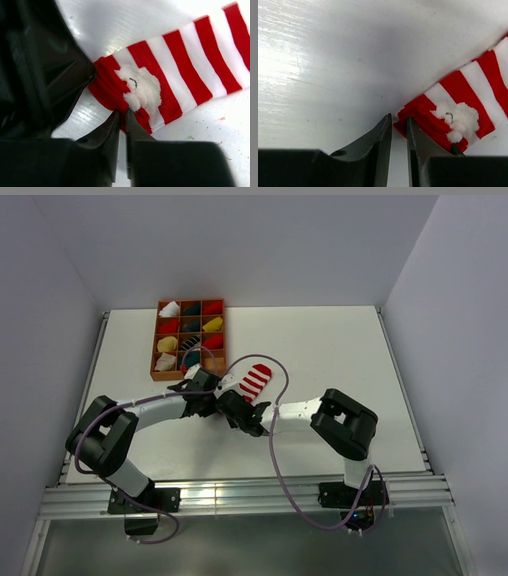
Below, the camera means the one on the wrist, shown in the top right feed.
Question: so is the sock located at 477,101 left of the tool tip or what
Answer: Nope

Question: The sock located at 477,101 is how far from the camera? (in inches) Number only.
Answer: 6.7

